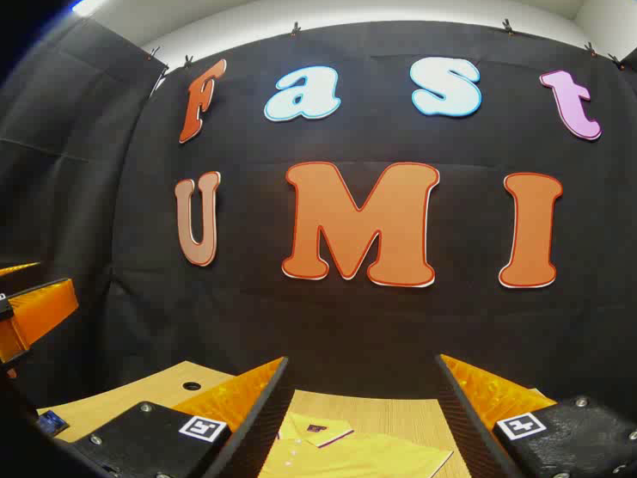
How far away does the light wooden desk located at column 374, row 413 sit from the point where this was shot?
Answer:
53.2 cm
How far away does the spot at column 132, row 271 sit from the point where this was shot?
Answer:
79.2 cm
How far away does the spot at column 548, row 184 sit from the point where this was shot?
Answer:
48.7 cm
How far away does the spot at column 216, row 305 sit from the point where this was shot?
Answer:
72.7 cm
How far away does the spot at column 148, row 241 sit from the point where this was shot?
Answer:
78.4 cm
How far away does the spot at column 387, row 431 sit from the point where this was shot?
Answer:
45.1 cm
